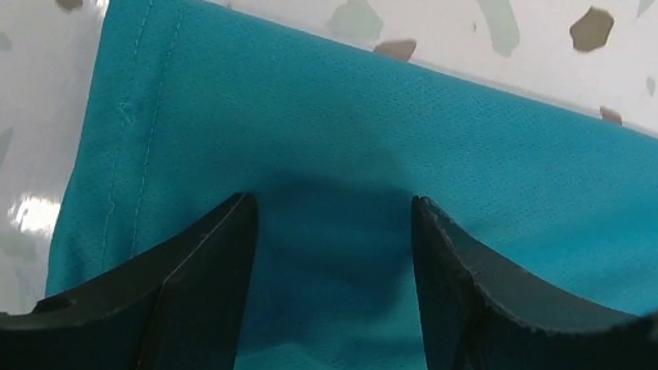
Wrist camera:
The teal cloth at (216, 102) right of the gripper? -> Nope
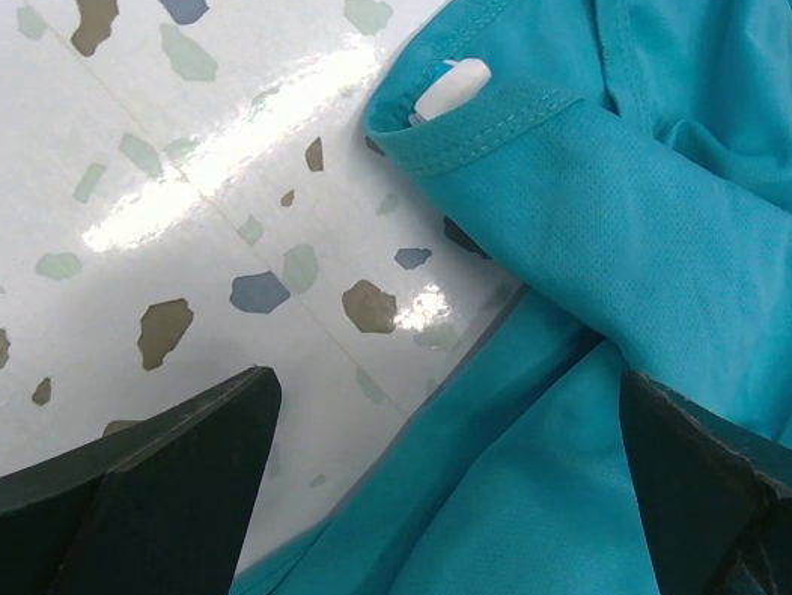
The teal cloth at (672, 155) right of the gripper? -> Yep
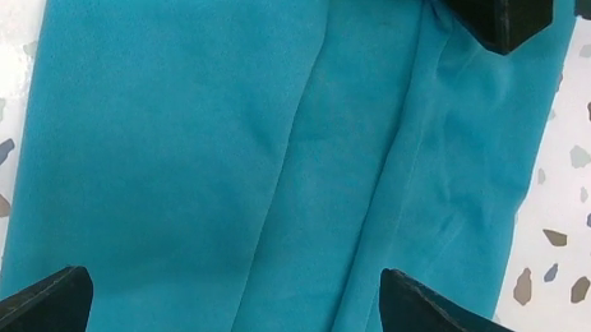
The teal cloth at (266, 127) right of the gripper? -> Yep
